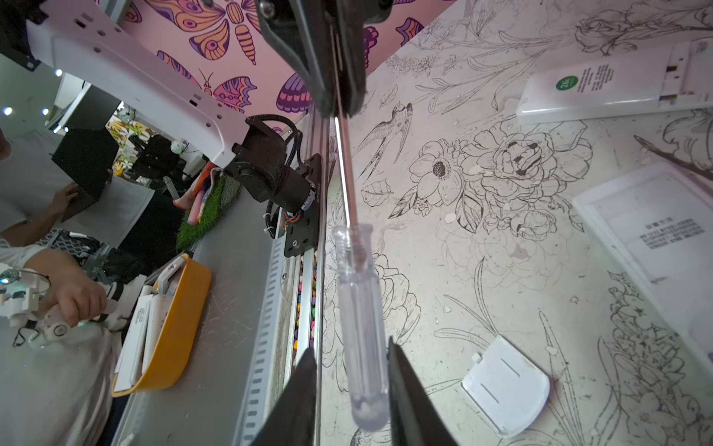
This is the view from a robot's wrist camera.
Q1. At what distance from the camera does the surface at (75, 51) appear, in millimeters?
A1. 240 millimeters

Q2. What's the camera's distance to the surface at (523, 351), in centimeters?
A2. 18.2 centimeters

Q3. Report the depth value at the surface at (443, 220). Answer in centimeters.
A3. 27.0 centimeters

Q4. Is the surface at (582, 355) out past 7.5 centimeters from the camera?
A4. yes

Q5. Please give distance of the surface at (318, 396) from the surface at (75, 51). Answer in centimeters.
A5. 40.3 centimeters

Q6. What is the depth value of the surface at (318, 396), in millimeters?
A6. 272 millimeters

